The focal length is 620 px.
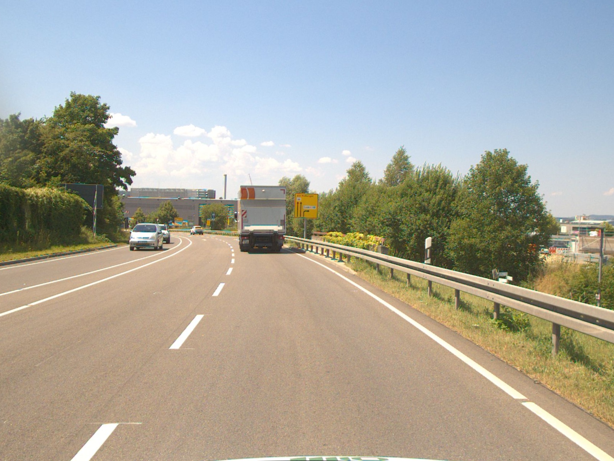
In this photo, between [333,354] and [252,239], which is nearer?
[333,354]

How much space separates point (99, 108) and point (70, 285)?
1646 inches

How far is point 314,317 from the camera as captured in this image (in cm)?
1035

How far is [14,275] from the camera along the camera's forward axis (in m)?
18.7

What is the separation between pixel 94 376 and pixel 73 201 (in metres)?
38.1

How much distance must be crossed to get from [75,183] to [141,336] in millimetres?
45547

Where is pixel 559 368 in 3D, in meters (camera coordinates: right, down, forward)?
(2.68, 1.40, 6.59)

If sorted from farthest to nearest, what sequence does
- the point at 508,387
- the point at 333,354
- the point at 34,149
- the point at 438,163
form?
the point at 34,149, the point at 438,163, the point at 333,354, the point at 508,387

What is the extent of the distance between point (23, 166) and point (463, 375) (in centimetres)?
4203

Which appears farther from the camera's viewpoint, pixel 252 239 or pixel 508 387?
pixel 252 239

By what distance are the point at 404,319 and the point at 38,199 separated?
30.2m

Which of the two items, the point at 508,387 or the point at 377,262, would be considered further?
the point at 377,262

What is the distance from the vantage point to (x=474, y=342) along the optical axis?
821 cm

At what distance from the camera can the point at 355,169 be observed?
6896 cm

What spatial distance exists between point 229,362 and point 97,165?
50486 mm

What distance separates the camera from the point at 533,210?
126 feet

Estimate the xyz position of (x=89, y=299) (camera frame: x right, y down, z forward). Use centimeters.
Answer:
(-442, 133, 1259)

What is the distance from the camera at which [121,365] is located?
6718 mm

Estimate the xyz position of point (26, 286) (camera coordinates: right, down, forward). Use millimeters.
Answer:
(-6889, 1311, 15233)

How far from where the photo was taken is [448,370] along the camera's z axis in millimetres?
6742

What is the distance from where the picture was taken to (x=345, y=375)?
6305 millimetres

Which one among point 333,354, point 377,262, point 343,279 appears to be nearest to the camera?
point 333,354

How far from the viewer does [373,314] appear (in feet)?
35.0
